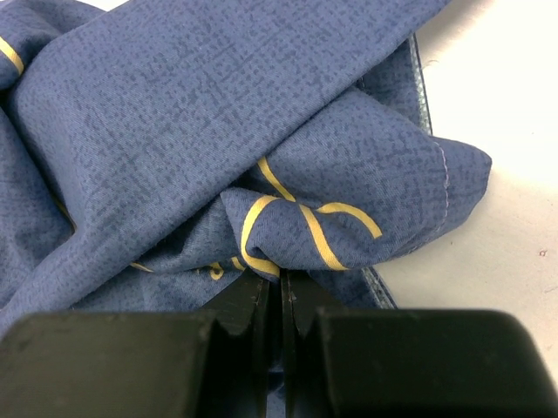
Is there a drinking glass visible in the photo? No, there is not.
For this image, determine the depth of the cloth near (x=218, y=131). about 12.8 cm
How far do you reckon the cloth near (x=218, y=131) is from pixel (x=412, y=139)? about 6.9 cm
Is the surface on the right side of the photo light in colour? Yes, the surface on the right side is light in colour.
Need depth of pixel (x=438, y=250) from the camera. about 12.5 cm
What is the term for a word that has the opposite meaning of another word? A word that has the opposite meaning of another word is called an antonym.
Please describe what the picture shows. The picture shows a crumpled blue fabric item with yellow markings lying on a pale surface, with two dark gripper fingers at the bottom edge of the view.
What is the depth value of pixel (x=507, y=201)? about 11.8 cm
